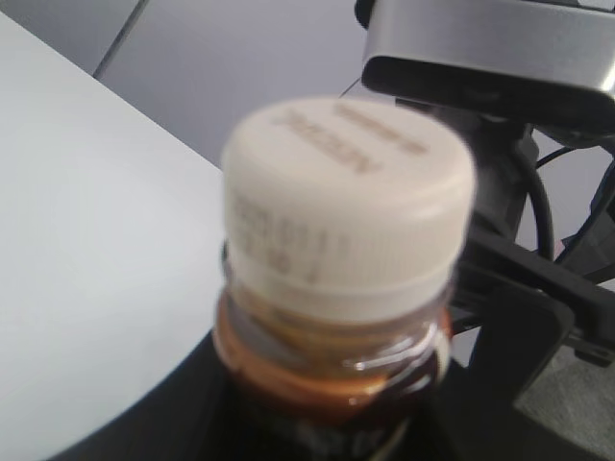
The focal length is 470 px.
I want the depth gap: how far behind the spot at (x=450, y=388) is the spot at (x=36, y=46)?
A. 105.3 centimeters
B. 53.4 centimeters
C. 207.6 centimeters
B
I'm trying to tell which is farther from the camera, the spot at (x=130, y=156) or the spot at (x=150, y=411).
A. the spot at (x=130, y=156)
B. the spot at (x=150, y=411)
A
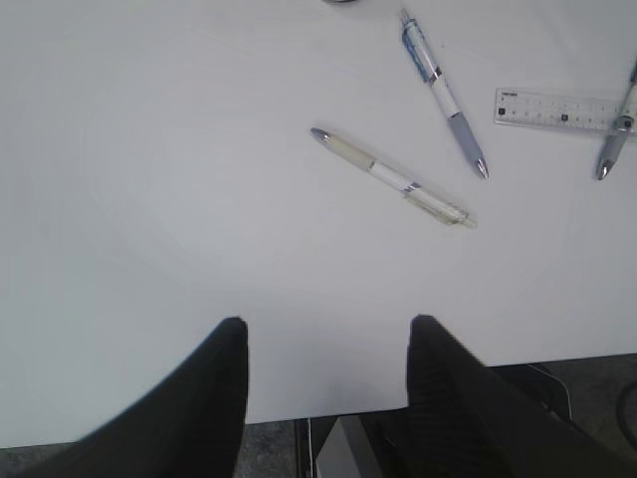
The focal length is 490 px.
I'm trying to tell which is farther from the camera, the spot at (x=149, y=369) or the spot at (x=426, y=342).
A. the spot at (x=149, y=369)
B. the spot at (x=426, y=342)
A
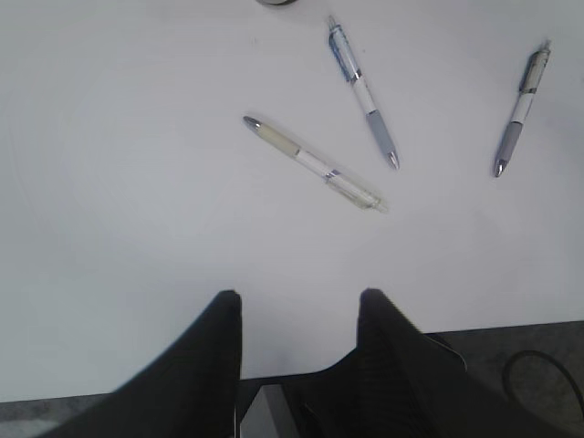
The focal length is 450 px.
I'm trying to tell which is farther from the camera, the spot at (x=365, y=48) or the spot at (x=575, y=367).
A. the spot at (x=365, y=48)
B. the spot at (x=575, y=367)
B
